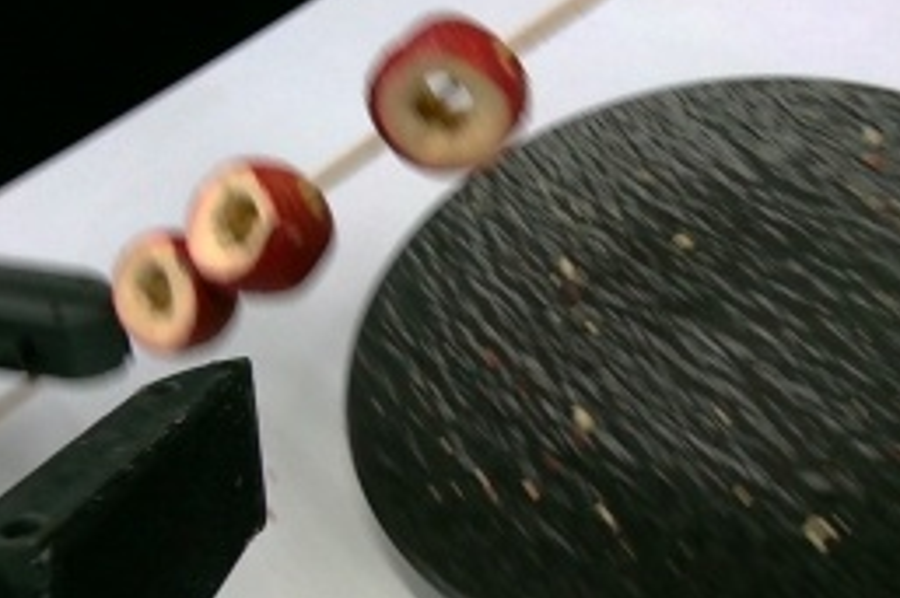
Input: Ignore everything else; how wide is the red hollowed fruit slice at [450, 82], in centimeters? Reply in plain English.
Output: The physical width of the red hollowed fruit slice at [450, 82] comes out to 2.8 cm.
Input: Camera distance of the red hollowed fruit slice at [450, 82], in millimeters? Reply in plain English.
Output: In camera coordinates, the red hollowed fruit slice at [450, 82] has a depth of 143 mm.
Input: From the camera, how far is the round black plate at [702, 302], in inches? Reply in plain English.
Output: From the viewpoint of this photo, the round black plate at [702, 302] is 8.9 in away.
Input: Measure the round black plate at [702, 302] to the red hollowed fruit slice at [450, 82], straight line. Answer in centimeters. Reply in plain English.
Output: From the round black plate at [702, 302] to the red hollowed fruit slice at [450, 82] it is 11.3 cm.
